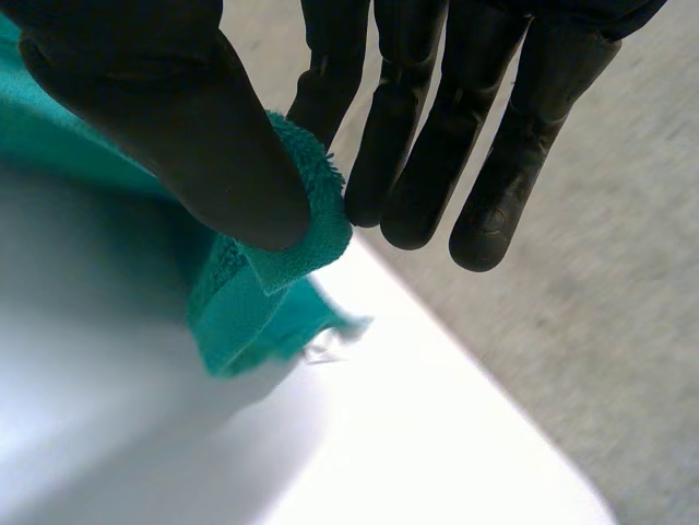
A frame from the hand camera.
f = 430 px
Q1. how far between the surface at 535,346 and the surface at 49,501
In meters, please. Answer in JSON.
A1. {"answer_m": 0.565}

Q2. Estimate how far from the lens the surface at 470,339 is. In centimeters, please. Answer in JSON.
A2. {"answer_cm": 62.3}

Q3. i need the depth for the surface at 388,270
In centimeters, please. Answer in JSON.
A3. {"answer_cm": 64.7}

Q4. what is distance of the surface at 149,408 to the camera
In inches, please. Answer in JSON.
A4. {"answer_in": 8.9}

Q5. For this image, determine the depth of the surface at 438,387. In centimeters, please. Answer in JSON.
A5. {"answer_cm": 47.1}

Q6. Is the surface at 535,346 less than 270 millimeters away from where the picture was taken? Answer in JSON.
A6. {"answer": false}

